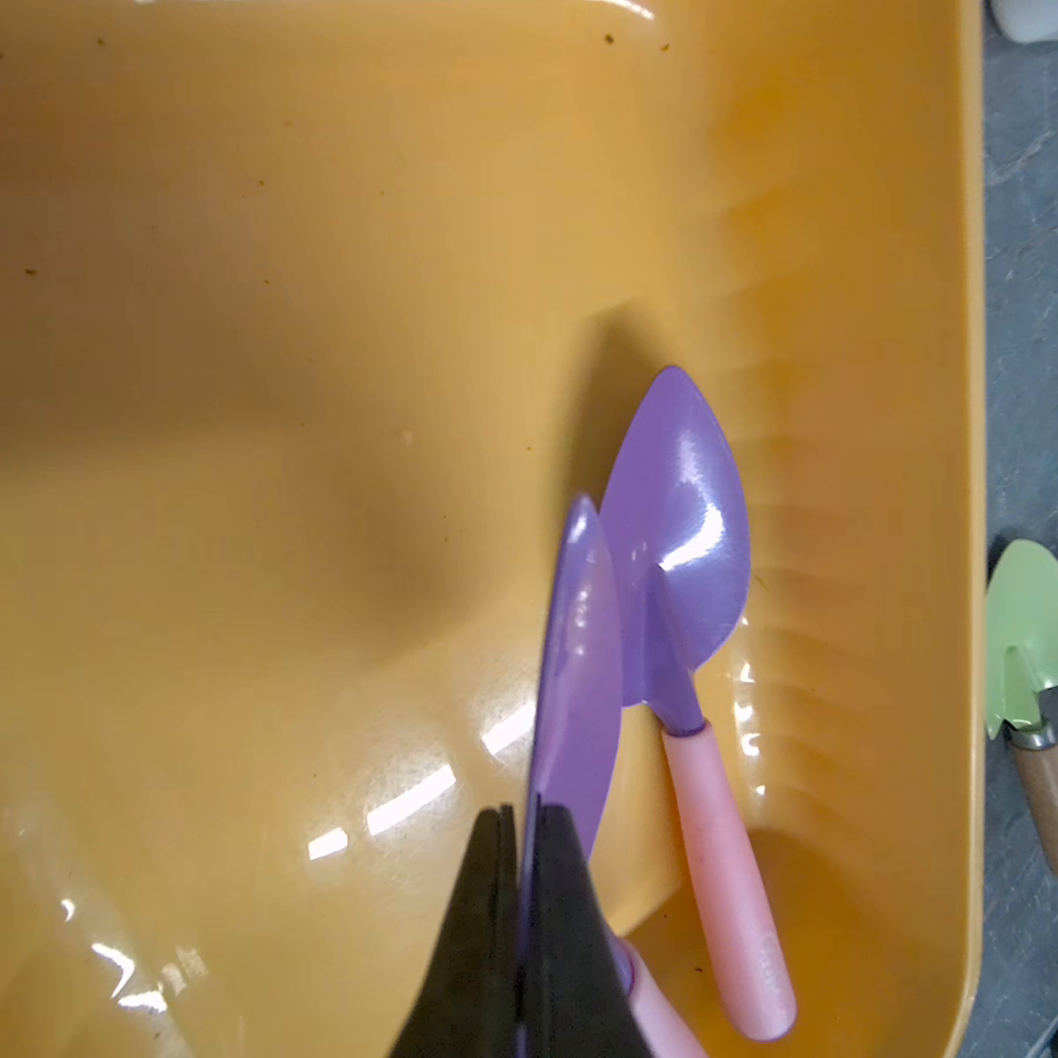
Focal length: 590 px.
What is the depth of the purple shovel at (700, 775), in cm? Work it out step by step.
True span ≈ 20.1 cm
Edge pixels: (660, 373), (723, 1002)
Span in pixels = √((723 − 660)² + (1002 − 373)²) = 632 px
Distance = focal length × true span ÷ span in pixels = 590 × 20.1 ÷ 632 = 18.8 cm
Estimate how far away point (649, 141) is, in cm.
16.8
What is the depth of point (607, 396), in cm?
17.6
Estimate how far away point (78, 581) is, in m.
0.125
